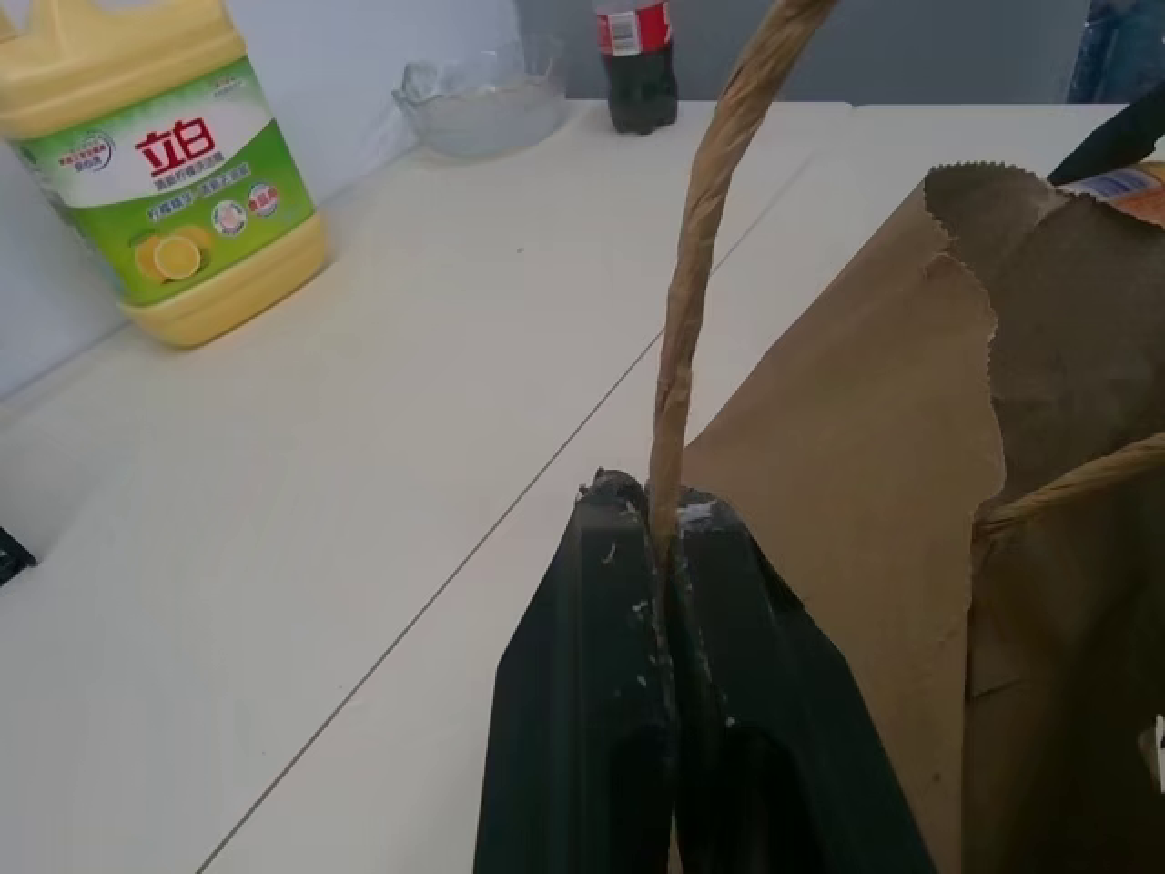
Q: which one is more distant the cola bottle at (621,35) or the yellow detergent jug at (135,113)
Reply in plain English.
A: Depth comparison of the cola bottle at (621,35) and the yellow detergent jug at (135,113): the farther is the cola bottle.
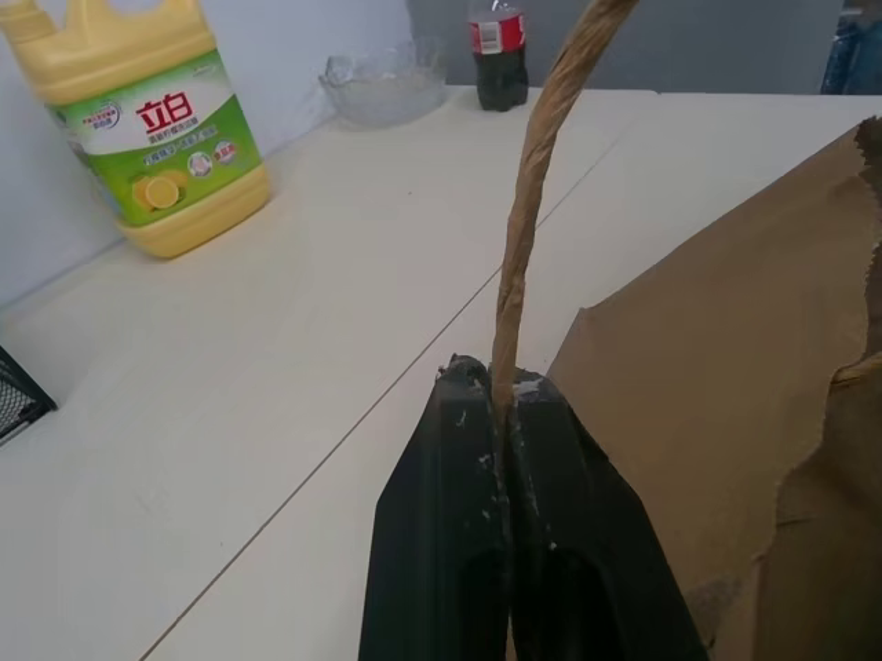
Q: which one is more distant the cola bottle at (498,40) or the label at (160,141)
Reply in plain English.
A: Depth comparison of the cola bottle at (498,40) and the label at (160,141): the farther is the cola bottle.
